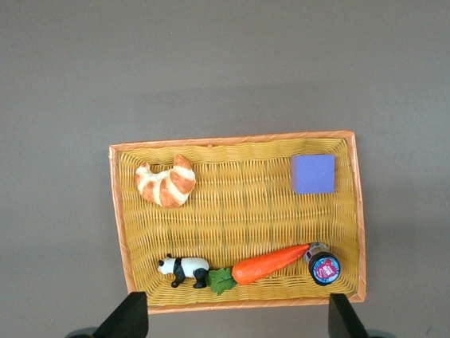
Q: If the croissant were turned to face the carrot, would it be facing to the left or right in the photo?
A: Right.
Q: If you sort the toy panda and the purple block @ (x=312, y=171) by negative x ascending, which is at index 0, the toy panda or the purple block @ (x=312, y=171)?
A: The purple block.
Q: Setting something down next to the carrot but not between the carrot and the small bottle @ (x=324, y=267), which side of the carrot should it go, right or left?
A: Left.
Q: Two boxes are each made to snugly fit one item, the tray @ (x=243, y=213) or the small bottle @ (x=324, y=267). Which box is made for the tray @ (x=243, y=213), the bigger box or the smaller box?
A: The bigger box.
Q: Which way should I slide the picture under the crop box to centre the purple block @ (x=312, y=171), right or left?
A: Left.
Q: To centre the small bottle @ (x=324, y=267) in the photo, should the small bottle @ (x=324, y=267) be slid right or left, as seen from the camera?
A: Left.
